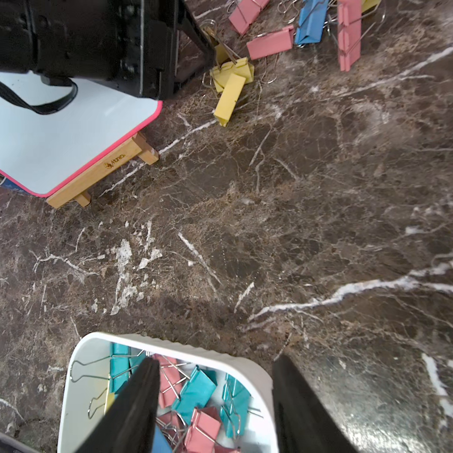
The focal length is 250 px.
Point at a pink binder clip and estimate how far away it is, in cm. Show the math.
Position in the image: (268, 44)
Edges: (248, 50), (292, 36)
Apparent span = √((292 − 248)² + (50 − 36)²) = 46 px
Physical span ≈ 5.2 cm
Distance from the camera = focal length × physical span ÷ apparent span = 250 × 5.2 ÷ 46 = 28.3 cm
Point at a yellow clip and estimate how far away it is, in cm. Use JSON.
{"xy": [235, 83], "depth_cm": 30.2}
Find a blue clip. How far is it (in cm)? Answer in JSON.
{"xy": [305, 36], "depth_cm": 27.8}
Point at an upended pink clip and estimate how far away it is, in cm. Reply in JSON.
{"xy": [351, 21], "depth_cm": 22.6}
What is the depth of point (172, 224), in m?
0.340
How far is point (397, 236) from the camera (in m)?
0.215
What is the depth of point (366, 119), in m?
0.243
